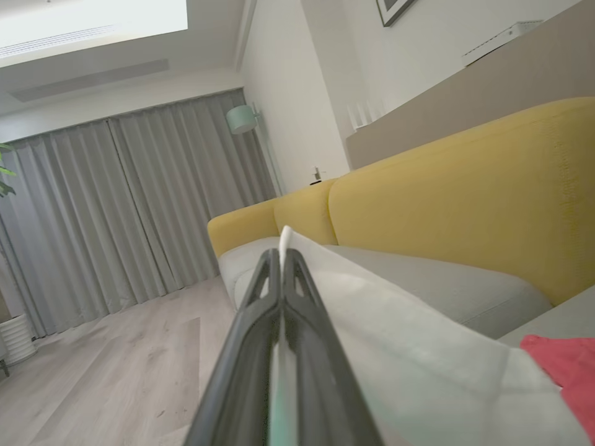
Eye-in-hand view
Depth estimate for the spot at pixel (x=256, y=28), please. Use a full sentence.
The distance from the camera to the spot at pixel (x=256, y=28) is 2.6 m.

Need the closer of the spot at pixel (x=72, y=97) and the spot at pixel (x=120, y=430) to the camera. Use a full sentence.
Between the spot at pixel (x=72, y=97) and the spot at pixel (x=120, y=430), the one that comes first in depth is the spot at pixel (x=120, y=430).

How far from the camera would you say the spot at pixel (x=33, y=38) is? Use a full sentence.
From the lens, the spot at pixel (x=33, y=38) is about 2.2 m away.

